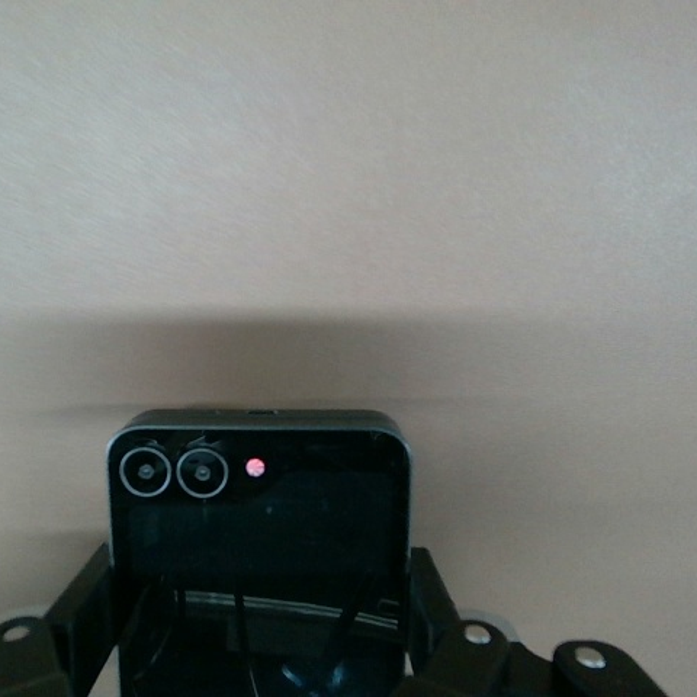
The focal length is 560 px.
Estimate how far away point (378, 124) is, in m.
0.170
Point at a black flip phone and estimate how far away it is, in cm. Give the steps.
Position in the image: (260, 522)
Endpoints: (112, 553), (408, 553)
Size in the image = 408 − 112 = 296 px
Physical size ≈ 7.1 cm
Depth = focal length × physical size / size in the image = 560 × 7.1 / 296 = 13.4 cm
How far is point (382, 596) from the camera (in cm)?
13.5
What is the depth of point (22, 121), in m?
0.156
